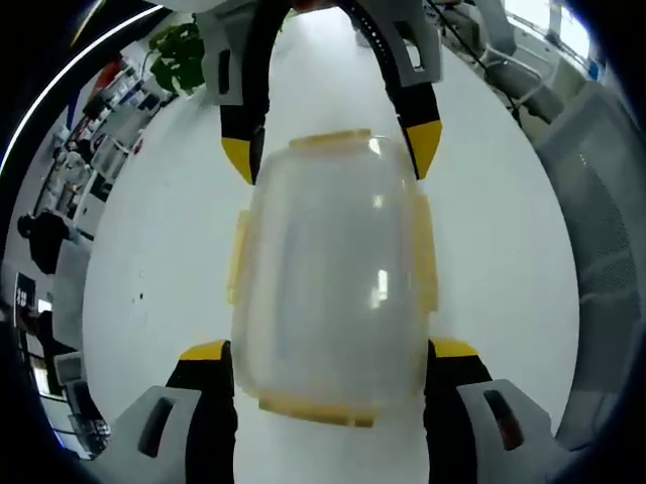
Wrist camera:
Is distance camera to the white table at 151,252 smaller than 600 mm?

Yes

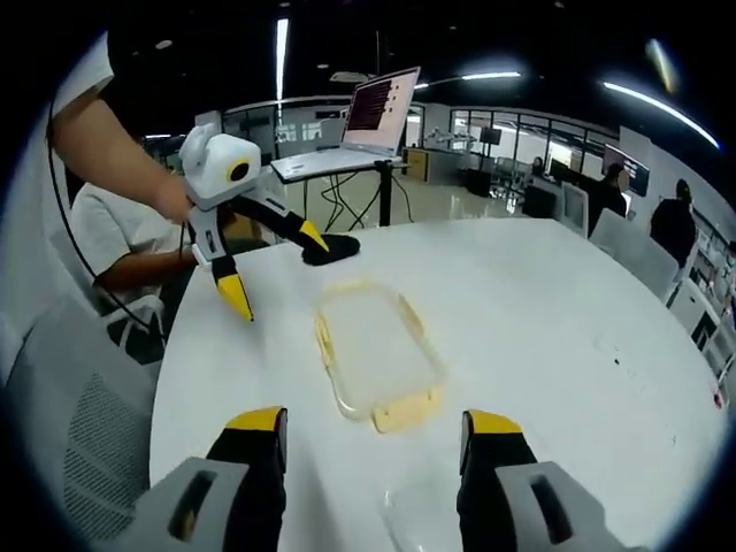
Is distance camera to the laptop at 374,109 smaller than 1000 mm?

Yes

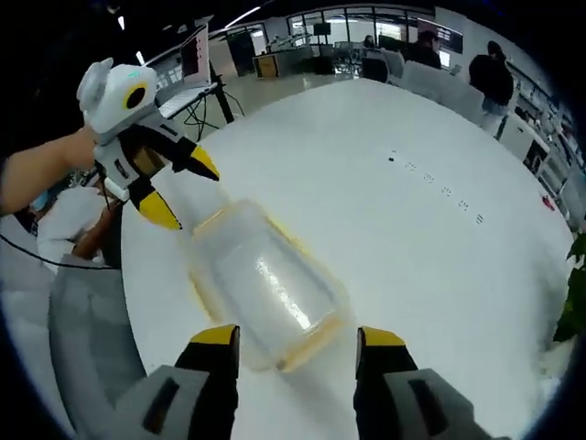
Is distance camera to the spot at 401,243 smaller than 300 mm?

Yes

